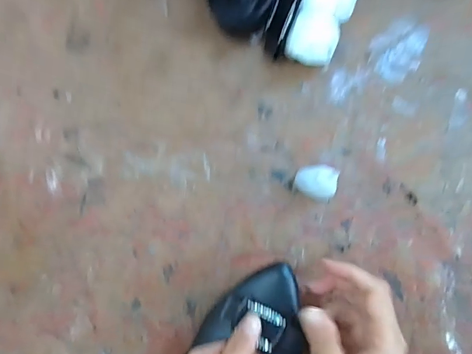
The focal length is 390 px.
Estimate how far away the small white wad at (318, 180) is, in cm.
34.5
